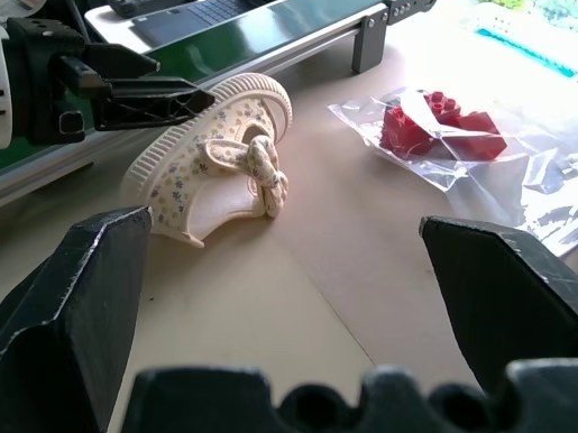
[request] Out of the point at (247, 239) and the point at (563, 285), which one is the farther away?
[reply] the point at (247, 239)
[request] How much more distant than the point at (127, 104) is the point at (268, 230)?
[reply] 9.3 cm
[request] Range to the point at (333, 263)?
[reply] 31.0 cm
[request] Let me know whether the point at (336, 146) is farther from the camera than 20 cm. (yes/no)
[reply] yes
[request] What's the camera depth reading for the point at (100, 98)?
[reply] 22.2 cm
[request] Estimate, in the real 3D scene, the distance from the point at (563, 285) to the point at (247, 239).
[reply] 27.0 cm
